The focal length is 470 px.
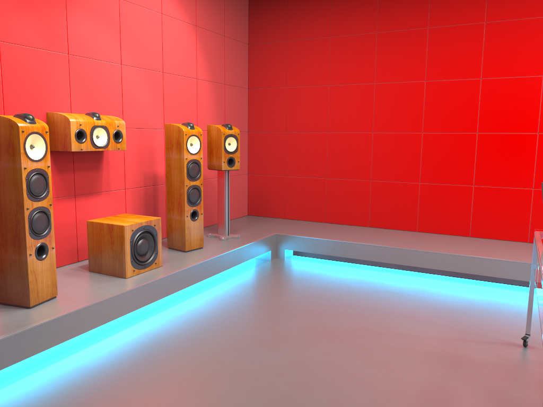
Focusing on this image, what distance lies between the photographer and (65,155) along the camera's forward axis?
11.0 feet

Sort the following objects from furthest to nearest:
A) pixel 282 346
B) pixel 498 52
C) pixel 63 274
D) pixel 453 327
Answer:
pixel 498 52 → pixel 63 274 → pixel 453 327 → pixel 282 346

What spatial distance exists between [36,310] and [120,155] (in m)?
1.59

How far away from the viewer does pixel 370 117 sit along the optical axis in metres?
4.88

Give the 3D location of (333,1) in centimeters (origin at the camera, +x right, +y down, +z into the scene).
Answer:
(65, -211, 491)

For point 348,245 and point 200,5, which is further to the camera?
point 200,5

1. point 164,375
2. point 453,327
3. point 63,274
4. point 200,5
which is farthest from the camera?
point 200,5

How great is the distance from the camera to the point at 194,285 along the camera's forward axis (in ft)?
12.4

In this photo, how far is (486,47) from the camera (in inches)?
170

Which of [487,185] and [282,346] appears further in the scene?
[487,185]

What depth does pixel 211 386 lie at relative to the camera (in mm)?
2260

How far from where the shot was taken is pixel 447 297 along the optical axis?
3.58m

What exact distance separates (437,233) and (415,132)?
103 centimetres

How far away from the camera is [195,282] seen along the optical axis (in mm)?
3509

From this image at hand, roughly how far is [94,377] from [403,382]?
1525 mm

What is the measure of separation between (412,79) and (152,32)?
2.50 meters

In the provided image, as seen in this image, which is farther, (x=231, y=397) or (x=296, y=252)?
(x=296, y=252)

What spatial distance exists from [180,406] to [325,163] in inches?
138

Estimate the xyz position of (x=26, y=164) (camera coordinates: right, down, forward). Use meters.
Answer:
(-1.29, -0.21, 2.48)

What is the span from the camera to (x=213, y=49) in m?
4.83

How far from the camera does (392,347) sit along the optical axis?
8.87 ft

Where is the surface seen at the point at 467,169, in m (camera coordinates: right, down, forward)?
(1.88, -0.32, 4.50)

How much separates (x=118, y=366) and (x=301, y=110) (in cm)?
354
